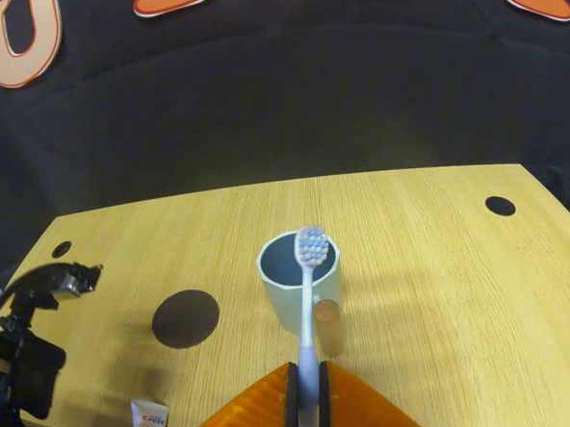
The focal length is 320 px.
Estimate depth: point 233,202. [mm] It's 508 millimetres away.
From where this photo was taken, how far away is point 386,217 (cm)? Approximately 42.2 centimetres.
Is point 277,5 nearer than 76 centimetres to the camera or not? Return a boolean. true
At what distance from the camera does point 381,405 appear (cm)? Roughly 9.0 centimetres.
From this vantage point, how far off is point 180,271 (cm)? Looks like 39.9 centimetres.
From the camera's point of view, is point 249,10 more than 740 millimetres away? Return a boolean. false
